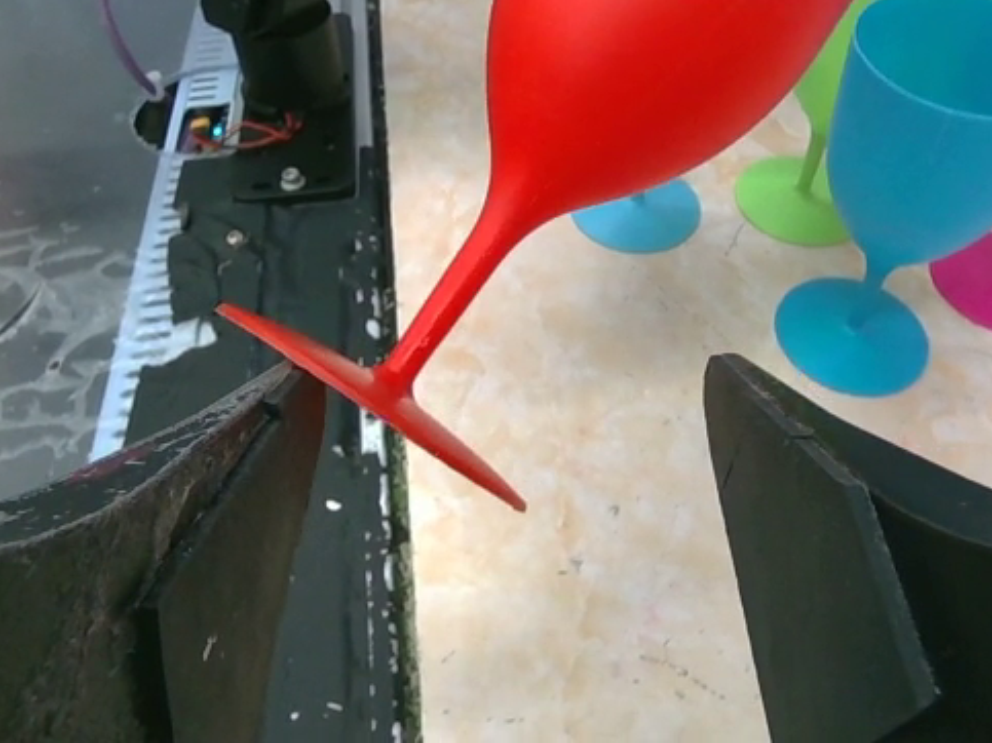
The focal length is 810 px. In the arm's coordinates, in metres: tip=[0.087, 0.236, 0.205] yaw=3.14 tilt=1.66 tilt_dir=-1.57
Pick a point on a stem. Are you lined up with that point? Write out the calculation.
Stem: pixel (810, 173)
Spot straight below the gripper: (515, 699)
Offset right in the image: about 0.163 m
Offset up in the image: about 0.261 m
Image right, in the arm's axes = (cos(yaw), sin(yaw)) = (cos(3.14), sin(3.14)) = (-1.000, 0.002)
Image up, in the arm's axes = (-sin(yaw), cos(yaw)) = (-0.002, -1.000)
Move = offset right * image right + offset up * image up = 0.163 * (-1.000, 0.002) + 0.261 * (-0.002, -1.000) = (-0.164, -0.261) m
Goal = tip + move = (0.087, 0.236) + (-0.164, -0.261) = (-0.077, -0.025) m
Length of the move = sqrt((-0.164)^2 + (-0.261)^2) = 0.308 m
Lined up (within 0.02 m)? 0.308 >= 0.02, so no
